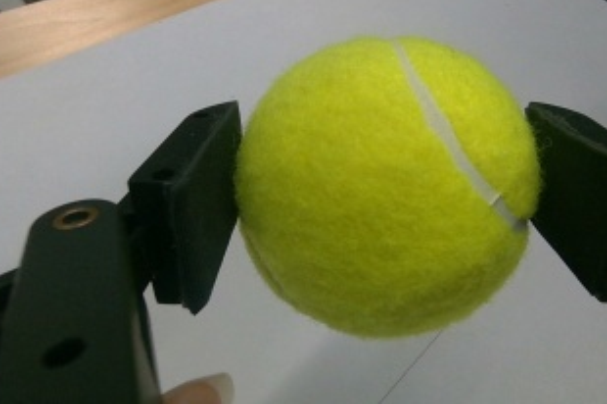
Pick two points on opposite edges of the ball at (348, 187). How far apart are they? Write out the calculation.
Physical size ≈ 6.6 cm
Endpoints: (237, 187), (539, 187)
Size in pixels = 539 - 237 = 302 px
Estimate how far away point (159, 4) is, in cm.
37.7
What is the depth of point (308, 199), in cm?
8.3
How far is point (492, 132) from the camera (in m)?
0.084
